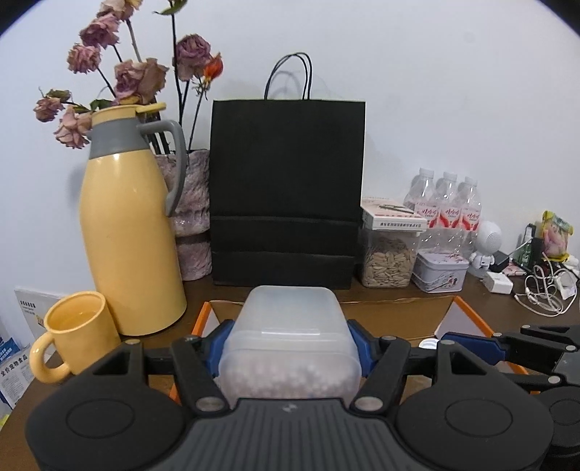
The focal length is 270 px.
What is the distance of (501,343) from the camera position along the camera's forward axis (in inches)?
5.17

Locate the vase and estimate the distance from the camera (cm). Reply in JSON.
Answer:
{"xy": [194, 217], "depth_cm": 44.5}

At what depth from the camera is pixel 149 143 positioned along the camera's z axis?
33.1 centimetres

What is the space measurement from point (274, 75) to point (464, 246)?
560 mm

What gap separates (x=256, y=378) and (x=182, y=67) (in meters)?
0.394

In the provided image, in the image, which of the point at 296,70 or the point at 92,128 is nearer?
the point at 92,128

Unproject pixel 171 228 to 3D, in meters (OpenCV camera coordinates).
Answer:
(-0.169, -0.047, 0.354)

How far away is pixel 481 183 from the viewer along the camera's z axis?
1.688 feet

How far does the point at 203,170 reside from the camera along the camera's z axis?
0.431m

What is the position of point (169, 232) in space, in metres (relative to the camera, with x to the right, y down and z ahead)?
(-0.168, -0.041, 0.345)

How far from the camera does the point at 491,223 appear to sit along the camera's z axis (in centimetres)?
50.9

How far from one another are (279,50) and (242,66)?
0.081m

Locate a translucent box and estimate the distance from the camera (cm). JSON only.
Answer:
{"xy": [290, 340], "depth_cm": 10.4}

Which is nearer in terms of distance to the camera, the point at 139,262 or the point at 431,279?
the point at 139,262

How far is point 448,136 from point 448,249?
10.15 inches

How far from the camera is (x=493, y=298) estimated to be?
17.38 inches

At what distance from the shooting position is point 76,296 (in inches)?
11.19

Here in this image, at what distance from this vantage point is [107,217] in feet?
0.888

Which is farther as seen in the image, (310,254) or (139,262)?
(310,254)
